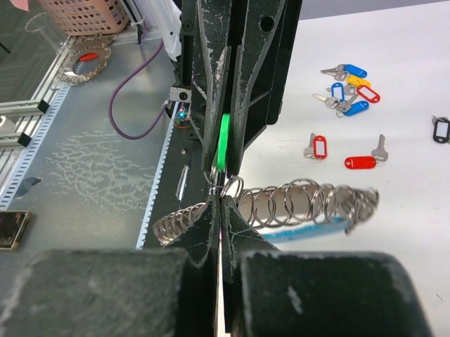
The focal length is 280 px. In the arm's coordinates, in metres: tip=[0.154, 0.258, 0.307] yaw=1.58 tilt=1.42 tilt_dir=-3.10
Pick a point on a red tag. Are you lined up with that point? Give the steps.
Red tag: pixel (319, 144)
Where the gripper would land if lowered vertically: (221, 200)
Offset right in the picture ≈ 0.111 m
Offset up in the picture ≈ 0.221 m
Picture right, in the arm's axes = (cos(yaw), sin(yaw)) = (cos(1.58), sin(1.58)) = (-0.009, 1.000)
Picture up, in the arm's axes = (-sin(yaw), cos(yaw)) = (-1.000, -0.009)
Move = offset right * picture right + offset up * picture up = 0.111 * (-0.009, 1.000) + 0.221 * (-1.000, -0.009) = (-0.222, 0.109) m
New position = tip + move = (0.154, 0.258) + (-0.222, 0.109) = (-0.068, 0.367) m
Distance to move = sqrt((-0.222)^2 + 0.109^2) = 0.247 m
Lined up (within 0.02 m)? 0.247 >= 0.02, so no
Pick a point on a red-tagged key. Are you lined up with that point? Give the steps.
Red-tagged key: pixel (366, 161)
Where the gripper would land if lowered vertically: (221, 200)
Offset right in the picture ≈ 0.178 m
Offset up in the picture ≈ 0.174 m
Picture right, in the arm's axes = (cos(yaw), sin(yaw)) = (cos(1.58), sin(1.58)) = (-0.009, 1.000)
Picture up, in the arm's axes = (-sin(yaw), cos(yaw)) = (-1.000, -0.009)
Move = offset right * picture right + offset up * picture up = 0.178 * (-0.009, 1.000) + 0.174 * (-1.000, -0.009) = (-0.176, 0.176) m
New position = tip + move = (0.154, 0.258) + (-0.176, 0.176) = (-0.022, 0.434) m
Distance to move = sqrt((-0.176)^2 + 0.176^2) = 0.249 m
Lined up (within 0.02 m)? 0.249 >= 0.02, so no
